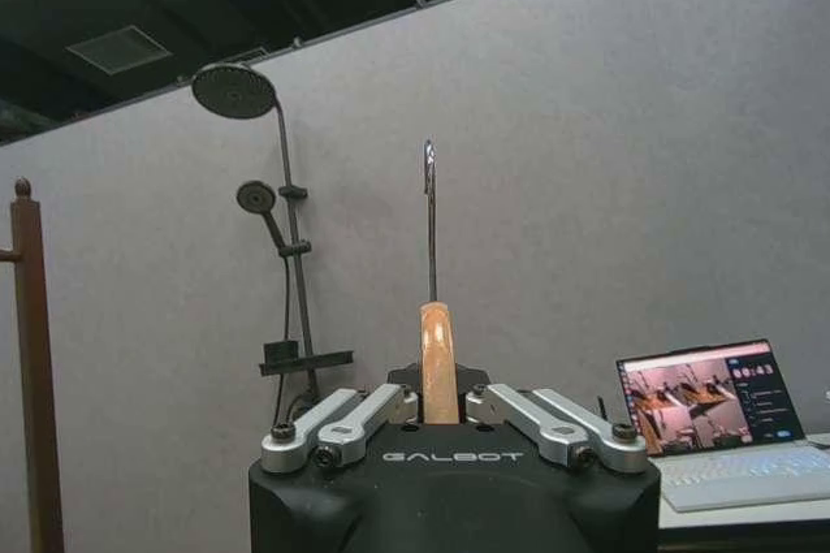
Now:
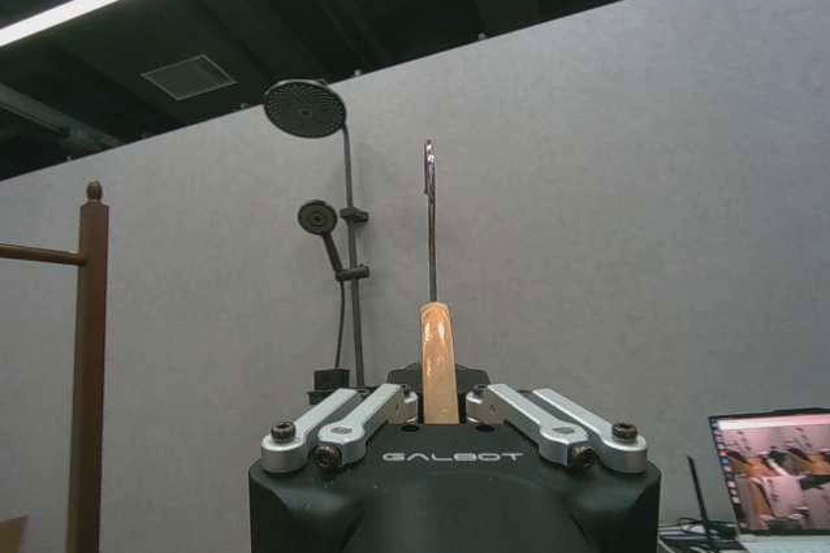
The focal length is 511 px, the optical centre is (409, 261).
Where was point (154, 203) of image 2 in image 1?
[91, 188]
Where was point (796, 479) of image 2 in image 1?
[688, 408]
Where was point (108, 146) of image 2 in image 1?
[37, 127]
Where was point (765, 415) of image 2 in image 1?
[662, 356]
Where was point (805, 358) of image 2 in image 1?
[702, 304]
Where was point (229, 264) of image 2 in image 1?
[173, 246]
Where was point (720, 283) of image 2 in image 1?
[630, 240]
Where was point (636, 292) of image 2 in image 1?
[558, 252]
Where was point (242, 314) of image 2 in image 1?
[190, 293]
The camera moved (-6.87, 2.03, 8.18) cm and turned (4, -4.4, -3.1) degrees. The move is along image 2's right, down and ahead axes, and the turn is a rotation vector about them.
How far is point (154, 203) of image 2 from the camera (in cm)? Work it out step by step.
Same point in image 1: (91, 188)
Lens distortion: small
With the camera's turn undone = (91, 188) rotated by (-4, 4.4, 3.1) degrees = (149, 211)
Parallax in y = 211 - 203 = 8 px, too small to triangulate
Depth by eye ≈ 201.6 cm
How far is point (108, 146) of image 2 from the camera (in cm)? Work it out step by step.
Same point in image 1: (37, 127)
Lens distortion: small
With the camera's turn undone = (37, 127) rotated by (-4, 4.4, 3.1) degrees = (106, 153)
Parallax in y = 153 - 146 = 7 px, too small to triangulate
Depth by eye ≈ 469.5 cm
